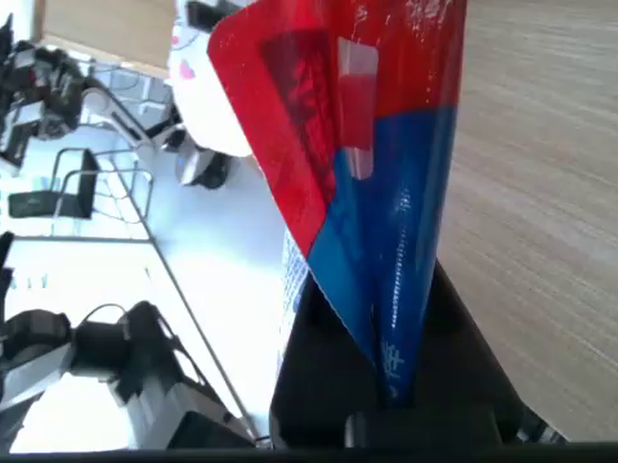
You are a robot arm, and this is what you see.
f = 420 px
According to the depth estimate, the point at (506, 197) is 32 cm from the camera.
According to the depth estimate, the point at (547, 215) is 30 cm from the camera.
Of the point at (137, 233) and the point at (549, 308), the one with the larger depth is the point at (137, 233).
